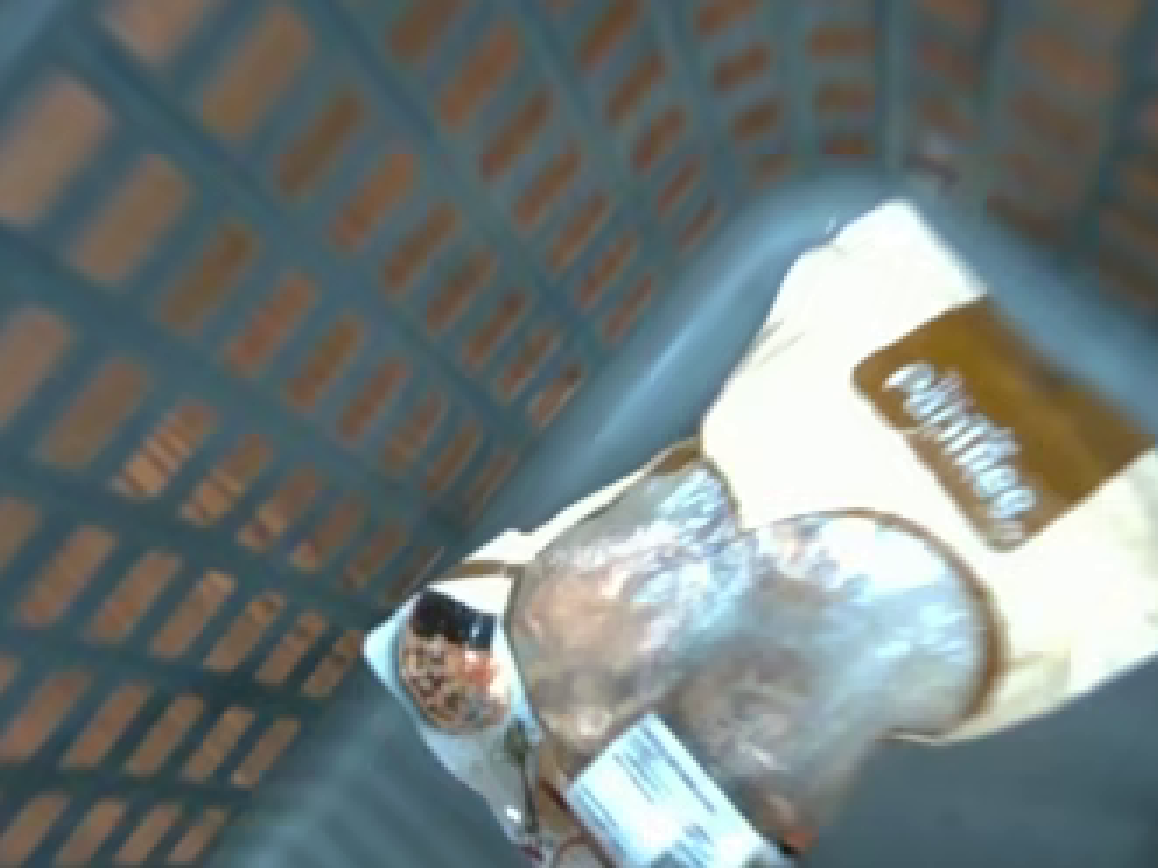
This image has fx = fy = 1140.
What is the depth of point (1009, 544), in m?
0.327
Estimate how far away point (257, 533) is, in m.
0.297
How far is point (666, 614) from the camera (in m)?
0.337
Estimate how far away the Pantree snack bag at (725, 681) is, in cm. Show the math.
Actual size ≈ 21.8 cm
Opposite edges: (526, 856), (1068, 381)
Size in pixels = sqrt((1068 - 526)^2 + (856 - 381)^2) = 721 px
Distance = focal length * actual size / size in pixels = 1140 * 21.8 / 721 = 34.5 cm
